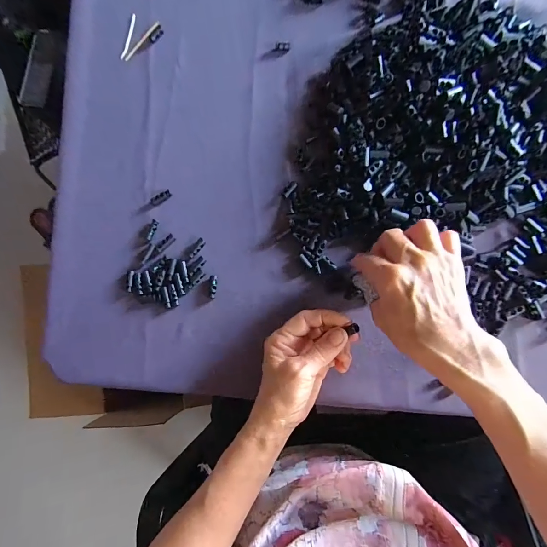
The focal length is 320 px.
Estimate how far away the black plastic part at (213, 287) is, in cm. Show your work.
Edges: (213, 275), (212, 299)
Actual span ≈ 2.7 cm
Apparent span = √((213 - 212)² + (299 - 275)²) = 24 px
Distance from the camera = focal length × actual span / apparent span = 320 × 2.7 / 24 = 36.0 cm
